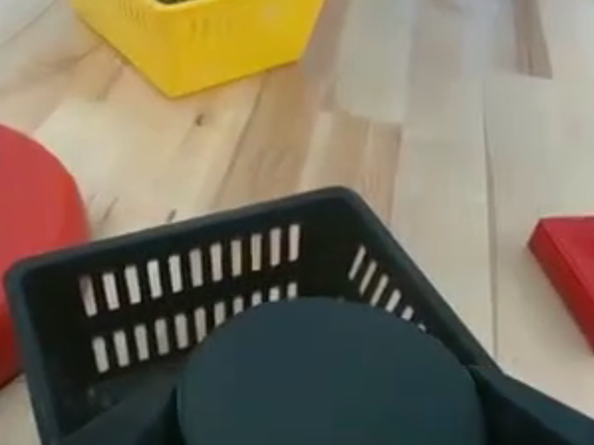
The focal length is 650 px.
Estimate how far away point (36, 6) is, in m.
0.401
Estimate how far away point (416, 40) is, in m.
0.407
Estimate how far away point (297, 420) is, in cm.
8.9
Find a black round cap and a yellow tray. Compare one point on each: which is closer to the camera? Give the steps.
Black round cap: at (326, 416), depth ≈ 9.0 cm
Yellow tray: at (213, 44), depth ≈ 32.4 cm
Compare the depths: 9.0 < 32.4
Closer to the camera: black round cap
